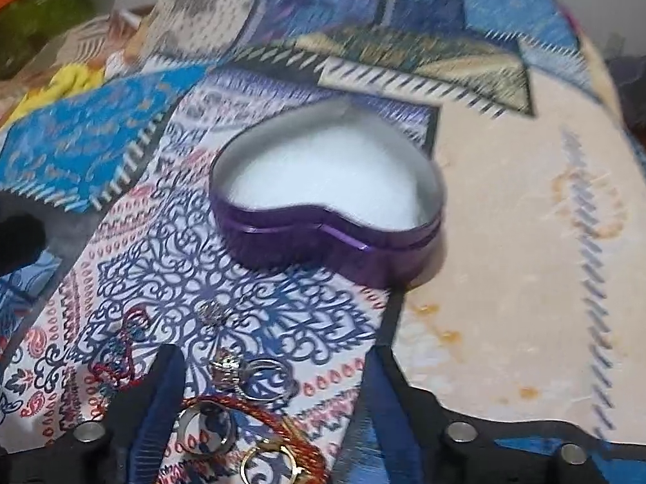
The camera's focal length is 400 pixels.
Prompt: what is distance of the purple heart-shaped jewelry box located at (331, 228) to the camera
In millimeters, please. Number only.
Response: 152

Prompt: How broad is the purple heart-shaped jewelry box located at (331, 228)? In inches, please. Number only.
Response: 4

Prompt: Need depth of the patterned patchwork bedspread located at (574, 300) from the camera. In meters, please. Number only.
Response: 0.15

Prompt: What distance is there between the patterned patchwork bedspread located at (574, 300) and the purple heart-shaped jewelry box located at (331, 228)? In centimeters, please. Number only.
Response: 12

